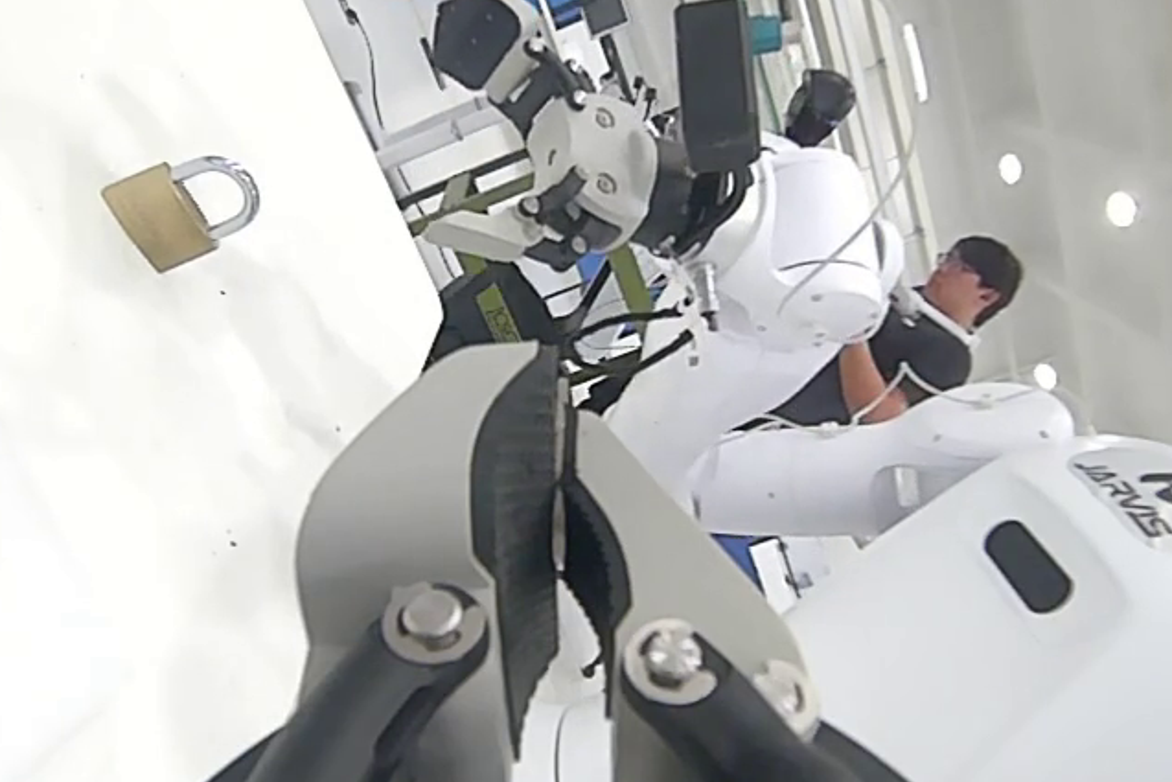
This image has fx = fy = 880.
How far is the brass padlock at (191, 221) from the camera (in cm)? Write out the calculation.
Real span ≈ 4.1 cm
Edges: (169, 167), (205, 253)
Span in the image = √((205 − 169)² + (253 − 167)²) = 93 px
Distance = focal length × real span / span in the image = 880 × 4.1 / 93 = 38.8 cm
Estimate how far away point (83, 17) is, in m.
0.427
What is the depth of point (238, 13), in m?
0.628
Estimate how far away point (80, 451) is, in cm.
32.7
